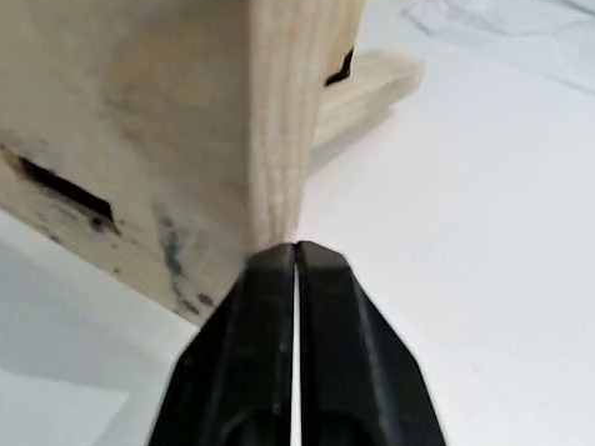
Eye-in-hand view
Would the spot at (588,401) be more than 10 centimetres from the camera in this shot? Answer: yes
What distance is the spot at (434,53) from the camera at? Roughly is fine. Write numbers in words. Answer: thirty-eight centimetres
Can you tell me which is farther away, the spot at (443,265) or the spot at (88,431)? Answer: the spot at (443,265)
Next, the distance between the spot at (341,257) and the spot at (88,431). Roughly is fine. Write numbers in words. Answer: eleven centimetres
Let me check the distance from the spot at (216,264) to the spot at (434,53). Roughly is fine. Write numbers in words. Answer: thirty-six centimetres
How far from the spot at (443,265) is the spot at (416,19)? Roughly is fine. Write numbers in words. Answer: thirty-four centimetres
